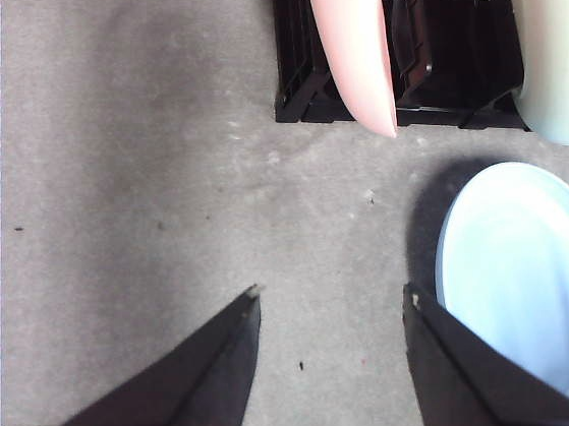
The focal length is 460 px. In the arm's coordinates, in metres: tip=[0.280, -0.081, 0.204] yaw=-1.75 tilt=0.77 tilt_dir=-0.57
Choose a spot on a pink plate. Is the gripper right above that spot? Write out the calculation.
Pink plate: at (352, 25)
Spot straight below the gripper: (233, 330)
Gap right in the picture: about 0.027 m
Gap up in the picture: about 0.131 m
Picture right, in the arm's axes = (cos(yaw), sin(yaw)) = (cos(-1.75), sin(-1.75)) = (-0.178, -0.984)
Picture up, in the arm's axes = (-sin(yaw), cos(yaw)) = (0.984, -0.178)
Move = gap right * picture right + gap up * picture up = 0.027 * (-0.178, -0.984) + 0.131 * (0.984, -0.178) = (0.124, -0.050) m
Target = tip + move = (0.280, -0.081) + (0.124, -0.050) = (0.404, -0.131) m
Distance to move = sqrt(0.124^2 + (-0.050)^2) = 0.134 m
Lined up (within 0.02 m)? 0.134 >= 0.02, so no
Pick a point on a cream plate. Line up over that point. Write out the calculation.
Cream plate: at (555, 37)
Spot straight below the gripper: (233, 330)
Gap right in the picture: about 0.146 m
Gap up in the picture: about 0.150 m
Picture right, in the arm's axes = (cos(yaw), sin(yaw)) = (cos(-1.75), sin(-1.75)) = (-0.178, -0.984)
Picture up, in the arm's axes = (-sin(yaw), cos(yaw)) = (0.984, -0.178)
Move = gap right * picture right + gap up * picture up = 0.146 * (-0.178, -0.984) + 0.150 * (0.984, -0.178) = (0.122, -0.170) m
Target = tip + move = (0.280, -0.081) + (0.122, -0.170) = (0.402, -0.251) m
Distance to move = sqrt(0.122^2 + (-0.170)^2) = 0.209 m
Lined up already (within 0.02 m)? 0.209 >= 0.02, so no
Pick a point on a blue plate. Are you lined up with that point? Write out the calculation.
Blue plate: at (533, 280)
Spot straight below the gripper: (233, 330)
Gap right in the picture: about 0.239 m
Gap up in the picture: about 0.041 m
Picture right, in the arm's axes = (cos(yaw), sin(yaw)) = (cos(-1.75), sin(-1.75)) = (-0.178, -0.984)
Picture up, in the arm's axes = (-sin(yaw), cos(yaw)) = (0.984, -0.178)
Move = gap right * picture right + gap up * picture up = 0.239 * (-0.178, -0.984) + 0.041 * (0.984, -0.178) = (-0.002, -0.242) m
Target = tip + move = (0.280, -0.081) + (-0.002, -0.242) = (0.278, -0.323) m
Distance to move = sqrt((-0.002)^2 + (-0.242)^2) = 0.242 m
Lined up (within 0.02 m)? 0.242 >= 0.02, so no
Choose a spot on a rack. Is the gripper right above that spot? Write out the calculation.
Rack: at (448, 56)
Spot straight below the gripper: (233, 330)
Gap right in the picture: about 0.157 m
Gap up in the picture: about 0.215 m
Picture right, in the arm's axes = (cos(yaw), sin(yaw)) = (cos(-1.75), sin(-1.75)) = (-0.178, -0.984)
Picture up, in the arm's axes = (-sin(yaw), cos(yaw)) = (0.984, -0.178)
Move = gap right * picture right + gap up * picture up = 0.157 * (-0.178, -0.984) + 0.215 * (0.984, -0.178) = (0.184, -0.193) m
Target = tip + move = (0.280, -0.081) + (0.184, -0.193) = (0.464, -0.274) m
Distance to move = sqrt(0.184^2 + (-0.193)^2) = 0.267 m
Lined up (within 0.02 m)? 0.267 >= 0.02, so no
